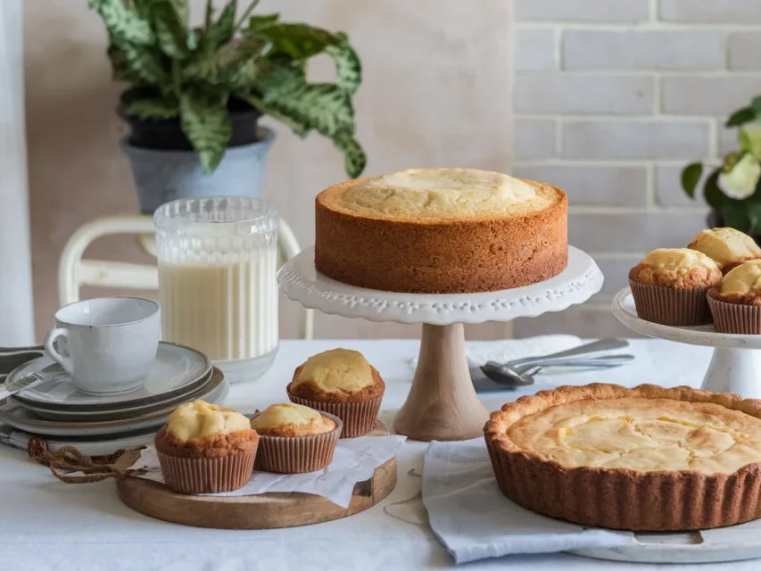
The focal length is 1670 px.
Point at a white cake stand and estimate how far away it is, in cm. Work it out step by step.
Position in the image: (439, 335)
Endpoints: (280, 288), (593, 293)
Span in the image = √((593 - 280)² + (293 - 288)²) = 313 px
Physical span ≈ 27.5 cm
Depth = focal length × physical span / span in the image = 1670 × 27.5 / 313 = 146.7 cm
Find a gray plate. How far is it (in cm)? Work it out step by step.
Position in the image: (99, 426)
Endpoints: (4, 421), (223, 401)
Span in the image = √((223 - 4)² + (421 - 401)²) = 220 px
Physical span ≈ 18.8 cm
Depth = focal length × physical span / span in the image = 1670 × 18.8 / 220 = 142.7 cm
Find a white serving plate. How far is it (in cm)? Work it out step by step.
Position in the image: (439, 306)
Endpoints: (283, 293), (601, 287)
Span in the image = √((601 - 283)² + (293 - 287)²) = 318 px
Physical span ≈ 26.7 cm
Depth = focal length × physical span / span in the image = 1670 × 26.7 / 318 = 140.2 cm
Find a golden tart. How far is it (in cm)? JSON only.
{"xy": [649, 455], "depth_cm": 130.1}
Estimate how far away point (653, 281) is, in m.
1.486
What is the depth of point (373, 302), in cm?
139.2
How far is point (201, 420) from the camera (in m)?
1.297
